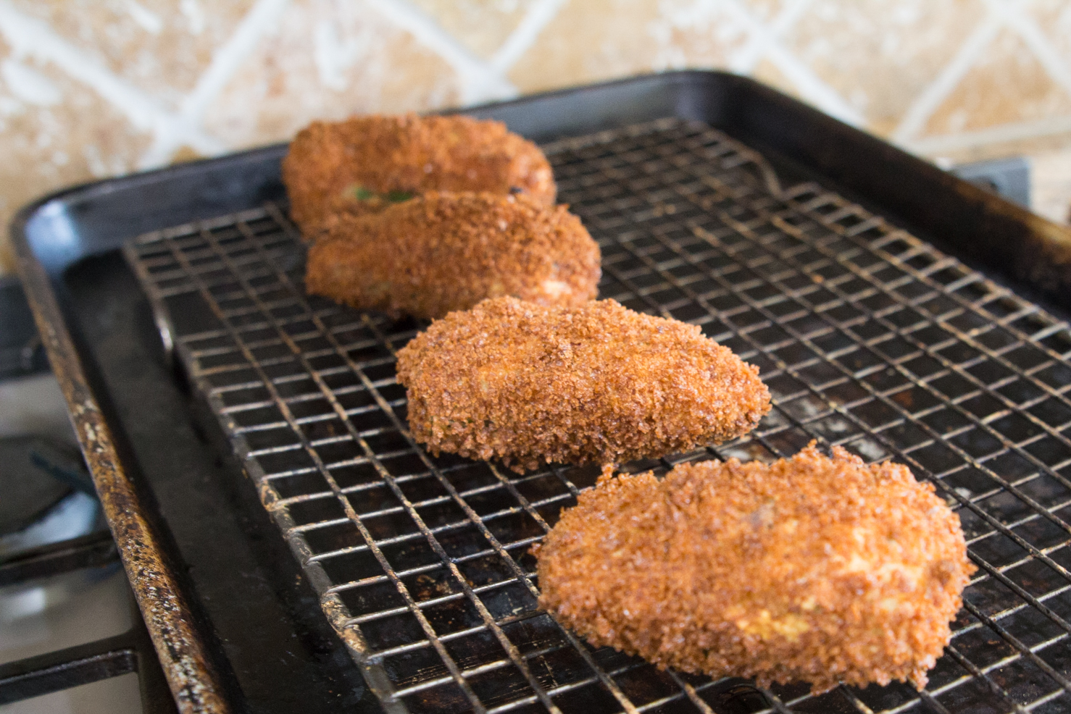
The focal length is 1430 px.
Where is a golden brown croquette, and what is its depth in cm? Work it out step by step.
Pixel: (761, 568)
Edges: (540, 562), (967, 578)
Size in pixels = sqrt((967 - 540)^2 + (578 - 562)^2) = 427 px
Real size ≈ 9.5 cm
Depth = focal length * real size / size in pixels = 1430 * 9.5 / 427 = 31.8 cm
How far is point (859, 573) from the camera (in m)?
0.310
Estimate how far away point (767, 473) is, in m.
0.335
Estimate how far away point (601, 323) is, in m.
0.394
